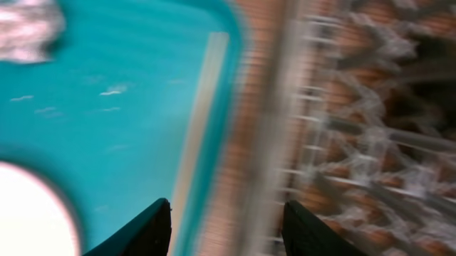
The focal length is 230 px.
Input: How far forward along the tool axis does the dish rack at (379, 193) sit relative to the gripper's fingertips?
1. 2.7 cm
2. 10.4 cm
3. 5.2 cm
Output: 2
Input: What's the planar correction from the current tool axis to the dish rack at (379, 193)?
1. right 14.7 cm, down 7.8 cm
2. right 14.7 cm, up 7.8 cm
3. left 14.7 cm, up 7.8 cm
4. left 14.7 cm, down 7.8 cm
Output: 1
